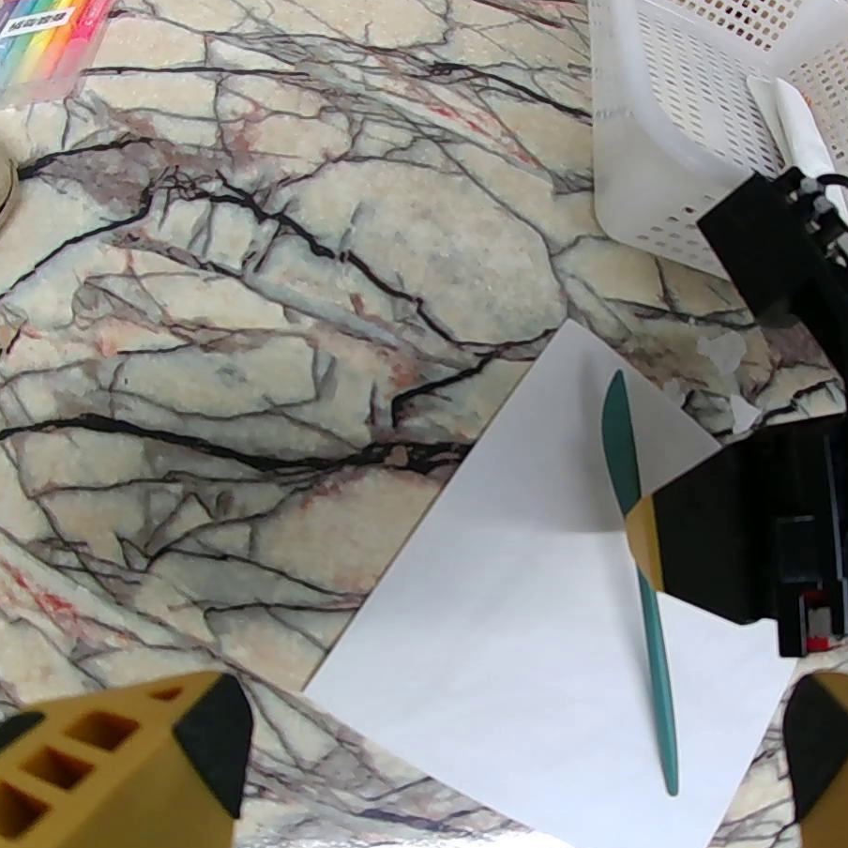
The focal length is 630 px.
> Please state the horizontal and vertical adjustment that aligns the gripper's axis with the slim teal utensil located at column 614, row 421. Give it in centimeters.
It's 5.6 cm to the right and 5.1 cm down.
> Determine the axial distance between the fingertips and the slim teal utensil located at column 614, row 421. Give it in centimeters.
18.4 cm or so.
